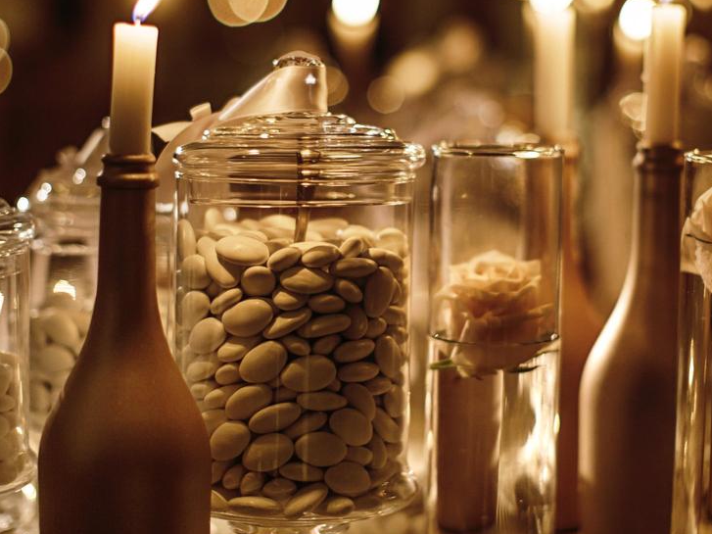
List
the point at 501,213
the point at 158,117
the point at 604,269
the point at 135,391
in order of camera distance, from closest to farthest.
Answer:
the point at 135,391 < the point at 501,213 < the point at 604,269 < the point at 158,117

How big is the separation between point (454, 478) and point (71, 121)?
7.07 feet

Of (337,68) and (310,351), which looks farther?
(337,68)

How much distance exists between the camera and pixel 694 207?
70 centimetres

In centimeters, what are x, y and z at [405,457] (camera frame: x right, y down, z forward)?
(3, 12, 77)

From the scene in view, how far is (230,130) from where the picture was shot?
74cm

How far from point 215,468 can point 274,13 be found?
2740 mm

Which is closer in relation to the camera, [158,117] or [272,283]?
[272,283]

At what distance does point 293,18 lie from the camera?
10.8ft

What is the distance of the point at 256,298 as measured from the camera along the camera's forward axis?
0.70 meters

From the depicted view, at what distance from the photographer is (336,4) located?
8.26 ft

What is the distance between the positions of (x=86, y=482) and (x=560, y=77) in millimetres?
504

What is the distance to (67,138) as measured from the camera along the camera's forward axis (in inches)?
108

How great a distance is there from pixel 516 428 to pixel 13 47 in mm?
2482

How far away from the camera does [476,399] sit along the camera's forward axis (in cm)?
77

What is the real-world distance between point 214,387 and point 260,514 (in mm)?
76

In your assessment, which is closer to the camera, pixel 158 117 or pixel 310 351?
pixel 310 351

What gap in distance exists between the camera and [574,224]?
0.95 m

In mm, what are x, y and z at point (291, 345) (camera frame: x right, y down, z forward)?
(-36, 43, 694)

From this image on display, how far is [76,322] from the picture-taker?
92 cm

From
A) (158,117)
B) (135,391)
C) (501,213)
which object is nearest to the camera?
(135,391)

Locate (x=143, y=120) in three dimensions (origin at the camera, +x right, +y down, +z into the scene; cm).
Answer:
(-11, -8, 66)

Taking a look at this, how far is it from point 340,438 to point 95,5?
2482 mm
